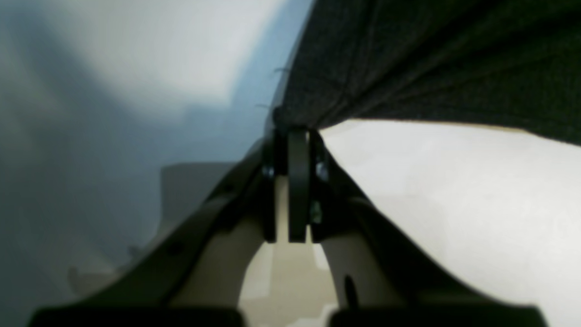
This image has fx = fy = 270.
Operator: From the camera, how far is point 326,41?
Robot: 105 mm
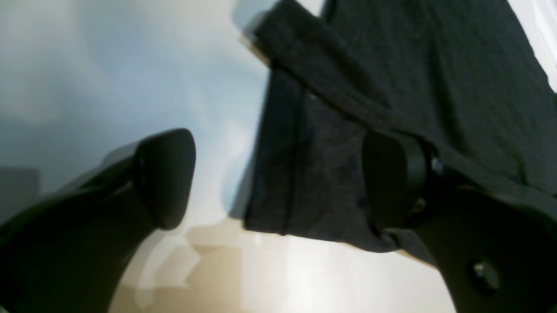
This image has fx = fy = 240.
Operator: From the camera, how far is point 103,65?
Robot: 100 mm
